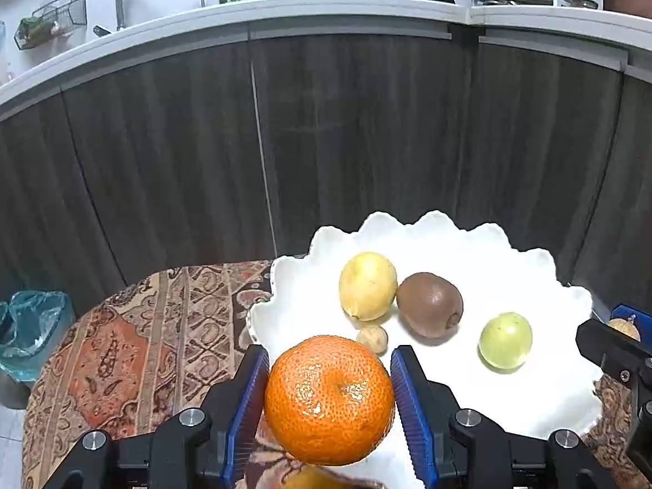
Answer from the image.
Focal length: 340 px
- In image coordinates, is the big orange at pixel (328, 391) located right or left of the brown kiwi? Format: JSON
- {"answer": "left"}
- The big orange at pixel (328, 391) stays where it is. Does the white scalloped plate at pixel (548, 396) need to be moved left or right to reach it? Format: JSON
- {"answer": "left"}
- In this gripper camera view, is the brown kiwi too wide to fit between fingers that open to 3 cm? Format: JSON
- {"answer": true}
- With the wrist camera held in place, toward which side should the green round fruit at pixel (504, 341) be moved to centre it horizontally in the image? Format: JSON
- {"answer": "left"}
